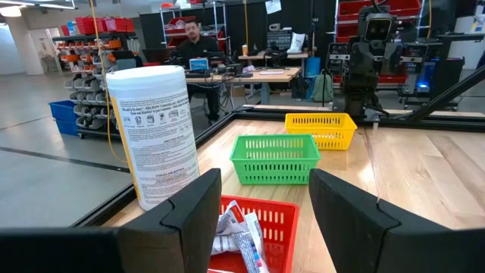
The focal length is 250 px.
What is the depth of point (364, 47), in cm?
48.1
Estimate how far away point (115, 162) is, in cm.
248.4
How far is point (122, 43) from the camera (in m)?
2.639
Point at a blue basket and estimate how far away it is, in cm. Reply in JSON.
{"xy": [61, 107], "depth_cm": 321.4}
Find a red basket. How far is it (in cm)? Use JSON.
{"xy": [276, 213], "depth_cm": 30.1}
